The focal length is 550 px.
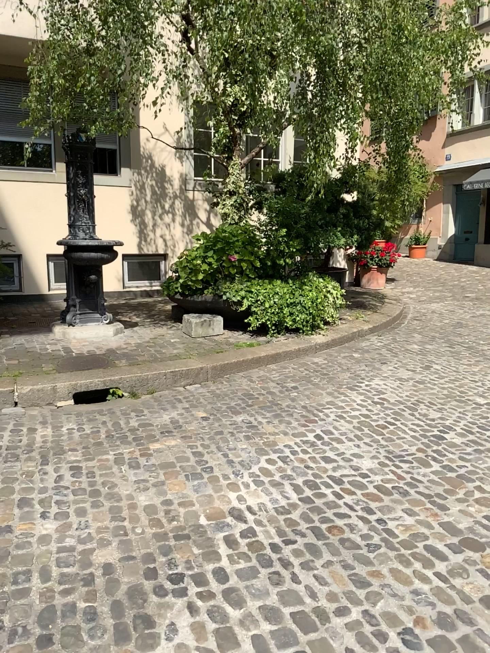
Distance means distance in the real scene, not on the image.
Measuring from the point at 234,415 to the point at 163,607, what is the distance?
200cm

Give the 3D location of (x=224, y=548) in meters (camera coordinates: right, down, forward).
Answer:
(-0.09, 0.95, 2.31)

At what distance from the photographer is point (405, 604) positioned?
2.00m

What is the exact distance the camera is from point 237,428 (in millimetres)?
3654

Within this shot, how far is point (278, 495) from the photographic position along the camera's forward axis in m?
2.77

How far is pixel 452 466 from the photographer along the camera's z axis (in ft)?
10.3

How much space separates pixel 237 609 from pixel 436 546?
3.11 feet

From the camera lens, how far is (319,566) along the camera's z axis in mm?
2207

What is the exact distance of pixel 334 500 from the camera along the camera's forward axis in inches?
107

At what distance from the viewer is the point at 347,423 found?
12.4 ft

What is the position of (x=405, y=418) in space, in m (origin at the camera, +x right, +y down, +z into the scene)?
(1.15, 0.67, 3.91)

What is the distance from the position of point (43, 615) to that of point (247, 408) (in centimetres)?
234

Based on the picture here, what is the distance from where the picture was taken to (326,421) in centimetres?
383

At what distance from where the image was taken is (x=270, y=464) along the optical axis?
312 centimetres

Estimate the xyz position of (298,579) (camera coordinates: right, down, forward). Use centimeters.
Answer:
(21, 99, 213)
